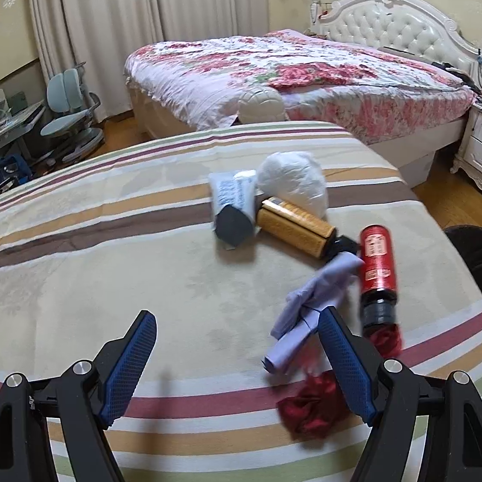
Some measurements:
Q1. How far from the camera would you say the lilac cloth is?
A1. 12.8 cm

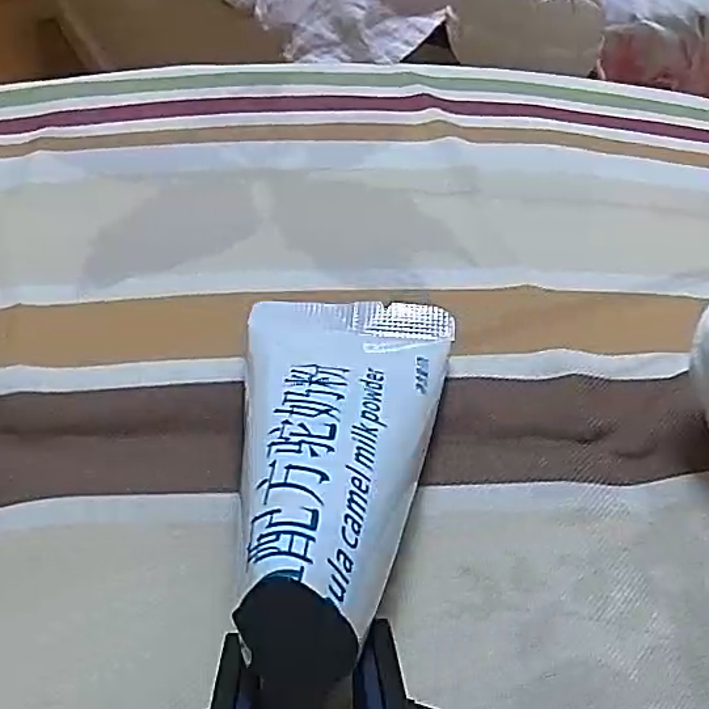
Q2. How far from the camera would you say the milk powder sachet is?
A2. 12.9 cm

